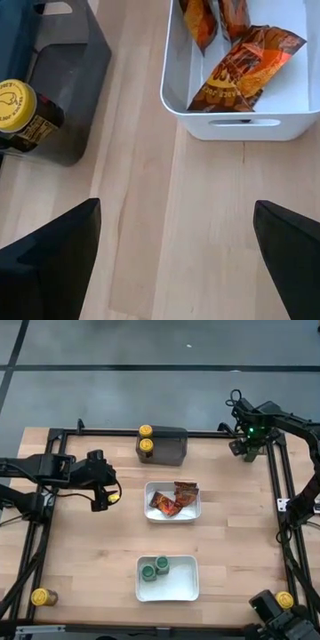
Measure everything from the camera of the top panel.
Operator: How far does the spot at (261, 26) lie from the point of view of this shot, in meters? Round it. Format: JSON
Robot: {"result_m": 0.31}
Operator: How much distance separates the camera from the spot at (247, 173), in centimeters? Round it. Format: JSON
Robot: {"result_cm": 29}
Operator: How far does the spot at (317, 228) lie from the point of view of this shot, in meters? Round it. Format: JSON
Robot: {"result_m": 0.08}
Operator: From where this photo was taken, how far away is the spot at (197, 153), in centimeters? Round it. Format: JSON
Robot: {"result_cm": 31}
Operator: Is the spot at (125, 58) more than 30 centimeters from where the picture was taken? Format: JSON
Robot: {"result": true}
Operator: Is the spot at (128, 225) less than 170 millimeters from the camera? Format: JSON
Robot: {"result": false}
